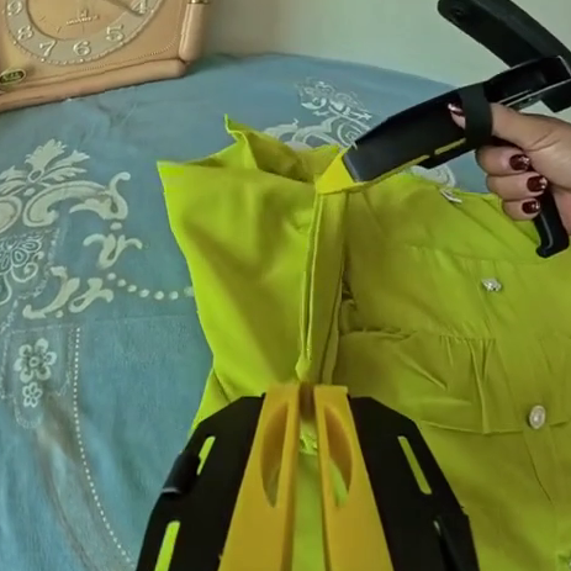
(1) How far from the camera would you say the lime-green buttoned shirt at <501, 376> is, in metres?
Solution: 0.217 m.
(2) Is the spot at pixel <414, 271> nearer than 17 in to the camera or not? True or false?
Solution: True.
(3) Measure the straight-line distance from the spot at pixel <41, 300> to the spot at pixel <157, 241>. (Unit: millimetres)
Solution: 101 mm.
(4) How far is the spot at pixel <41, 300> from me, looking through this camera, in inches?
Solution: 9.1 in.
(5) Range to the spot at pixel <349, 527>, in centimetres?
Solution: 6.1 cm.
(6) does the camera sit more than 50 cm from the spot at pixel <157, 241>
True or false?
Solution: False.
